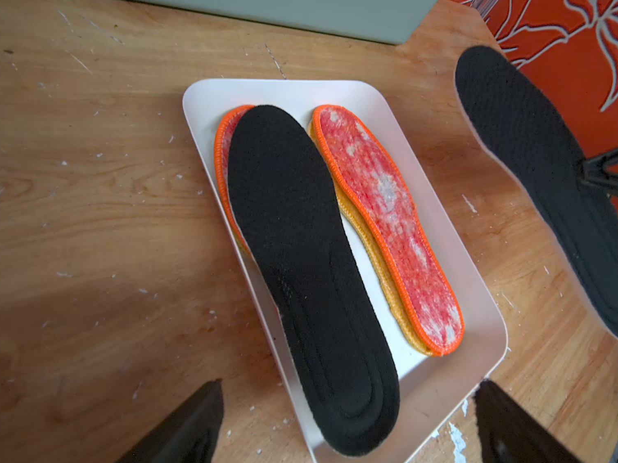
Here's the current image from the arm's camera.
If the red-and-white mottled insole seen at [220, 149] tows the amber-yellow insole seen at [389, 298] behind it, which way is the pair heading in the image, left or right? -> left
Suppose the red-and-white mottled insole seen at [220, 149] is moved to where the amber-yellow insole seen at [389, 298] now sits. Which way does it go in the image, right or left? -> right
